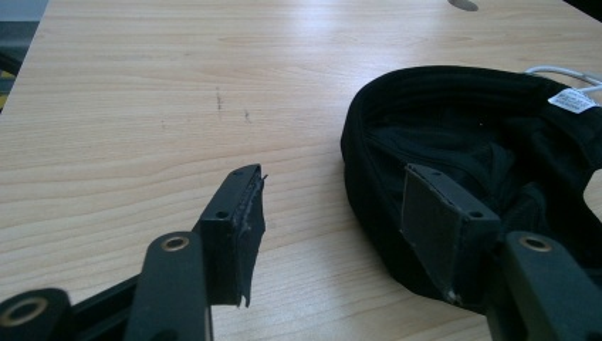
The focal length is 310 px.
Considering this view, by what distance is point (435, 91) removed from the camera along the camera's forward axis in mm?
243

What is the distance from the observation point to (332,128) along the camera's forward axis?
25.4 centimetres

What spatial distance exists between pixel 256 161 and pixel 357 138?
0.078 m

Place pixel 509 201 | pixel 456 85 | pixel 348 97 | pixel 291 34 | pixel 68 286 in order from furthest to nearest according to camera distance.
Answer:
1. pixel 291 34
2. pixel 348 97
3. pixel 456 85
4. pixel 509 201
5. pixel 68 286

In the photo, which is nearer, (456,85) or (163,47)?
(456,85)

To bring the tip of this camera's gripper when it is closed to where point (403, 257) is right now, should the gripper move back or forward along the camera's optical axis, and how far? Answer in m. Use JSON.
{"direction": "forward", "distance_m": 0.053}

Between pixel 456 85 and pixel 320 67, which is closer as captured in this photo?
pixel 456 85

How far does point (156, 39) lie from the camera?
0.300 m

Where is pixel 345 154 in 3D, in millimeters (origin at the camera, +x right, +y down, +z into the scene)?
(28, -10, 194)

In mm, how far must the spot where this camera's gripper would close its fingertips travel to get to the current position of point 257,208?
28

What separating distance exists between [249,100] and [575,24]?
1.846 feet

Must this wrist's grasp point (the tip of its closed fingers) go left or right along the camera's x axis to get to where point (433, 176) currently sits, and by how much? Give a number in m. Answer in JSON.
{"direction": "right", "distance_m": 0.035}

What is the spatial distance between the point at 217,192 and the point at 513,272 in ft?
0.231

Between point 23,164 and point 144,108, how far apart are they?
8.3 cm

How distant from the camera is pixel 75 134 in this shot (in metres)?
0.214

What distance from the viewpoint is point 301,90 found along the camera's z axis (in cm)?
28.1

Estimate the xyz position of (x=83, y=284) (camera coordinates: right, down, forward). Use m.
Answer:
(-0.111, 0.058, 0.155)

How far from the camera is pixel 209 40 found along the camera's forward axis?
12.32 inches

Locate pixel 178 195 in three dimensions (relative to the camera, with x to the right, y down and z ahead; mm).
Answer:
(-78, 16, 195)

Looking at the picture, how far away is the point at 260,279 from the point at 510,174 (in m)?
0.201

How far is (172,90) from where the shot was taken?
10.09 inches

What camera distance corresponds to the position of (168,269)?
5.9 cm

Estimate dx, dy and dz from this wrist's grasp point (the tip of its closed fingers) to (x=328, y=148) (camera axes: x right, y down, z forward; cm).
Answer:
(1.7, -1.3, 13.2)

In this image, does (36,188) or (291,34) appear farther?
(291,34)

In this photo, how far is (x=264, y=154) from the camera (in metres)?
0.227

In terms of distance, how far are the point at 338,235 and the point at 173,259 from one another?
0.142 m

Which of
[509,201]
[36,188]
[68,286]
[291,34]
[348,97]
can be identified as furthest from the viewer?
[291,34]
